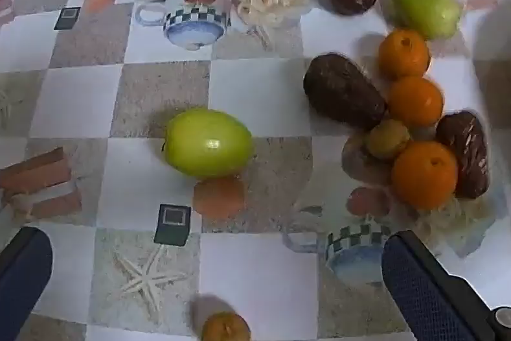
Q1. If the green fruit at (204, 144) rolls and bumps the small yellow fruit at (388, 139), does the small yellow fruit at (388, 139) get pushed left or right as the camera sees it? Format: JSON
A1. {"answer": "right"}

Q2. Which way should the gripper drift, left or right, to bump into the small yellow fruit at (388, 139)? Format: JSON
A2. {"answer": "right"}

